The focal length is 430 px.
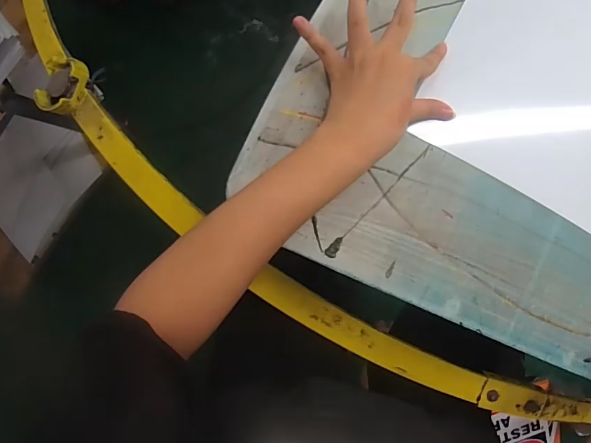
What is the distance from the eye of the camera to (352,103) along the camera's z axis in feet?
0.999

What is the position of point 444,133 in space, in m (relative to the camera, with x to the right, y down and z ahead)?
(0.330, -0.206, 0.921)

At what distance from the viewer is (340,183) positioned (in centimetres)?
30.5

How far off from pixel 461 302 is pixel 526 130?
667 millimetres

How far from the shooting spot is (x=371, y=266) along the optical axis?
36.2cm

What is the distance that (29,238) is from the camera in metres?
1.162

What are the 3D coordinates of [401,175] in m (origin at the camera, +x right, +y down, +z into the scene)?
(0.090, -0.040, 0.362)

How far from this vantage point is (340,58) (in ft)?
1.078

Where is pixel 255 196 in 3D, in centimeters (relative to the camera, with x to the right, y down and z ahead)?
(-2.7, -1.7, 29.3)

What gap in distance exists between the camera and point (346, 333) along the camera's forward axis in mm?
495

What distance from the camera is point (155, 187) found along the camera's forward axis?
1.748 ft

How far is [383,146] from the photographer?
310mm

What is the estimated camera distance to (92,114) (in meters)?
0.544
